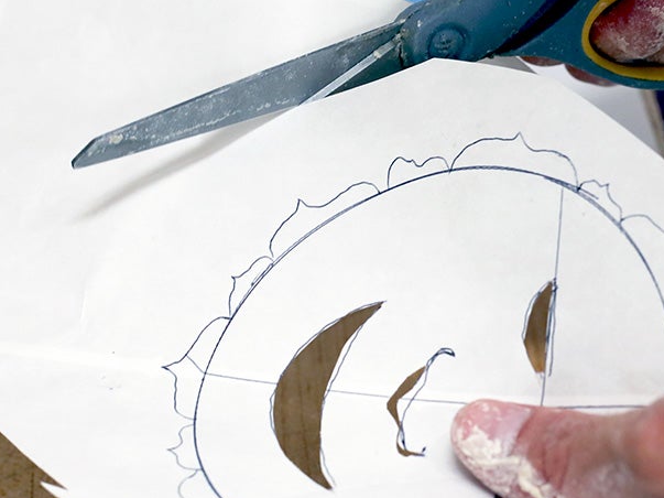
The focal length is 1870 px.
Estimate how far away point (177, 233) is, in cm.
51.0
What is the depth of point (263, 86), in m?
0.512
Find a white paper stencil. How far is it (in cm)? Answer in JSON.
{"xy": [302, 285], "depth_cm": 51.6}
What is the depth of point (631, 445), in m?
0.472
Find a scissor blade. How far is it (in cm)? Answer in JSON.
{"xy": [257, 94], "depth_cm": 51.1}
